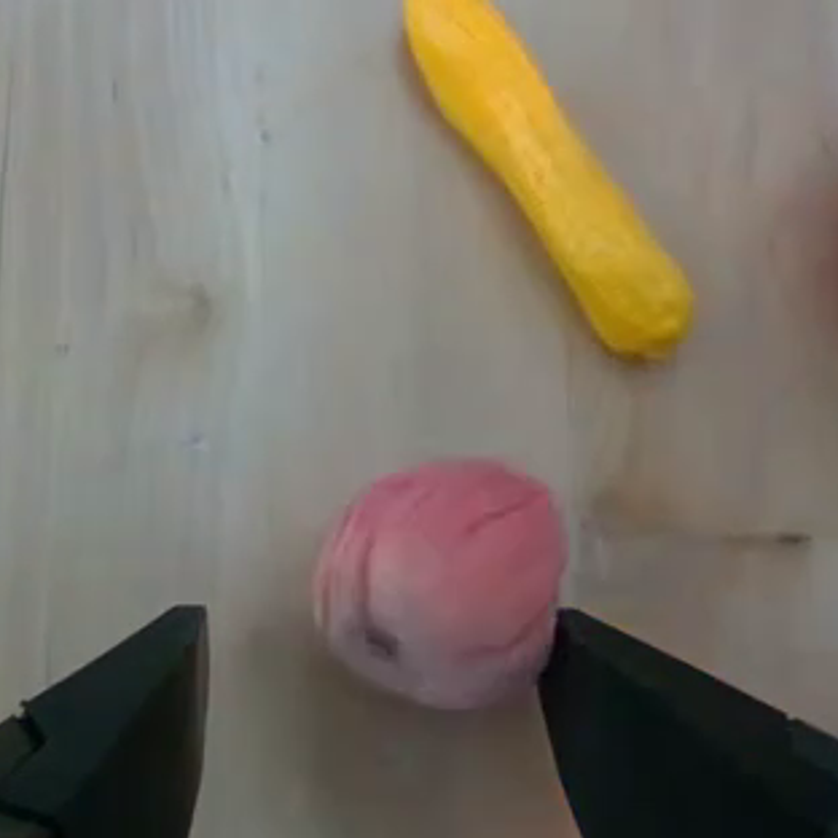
A gripper closing on the pink ball seen at (441,560) needs an opening of about 3 cm.
The pink ball seen at (441,560) has a depth from the camera of 10 cm.
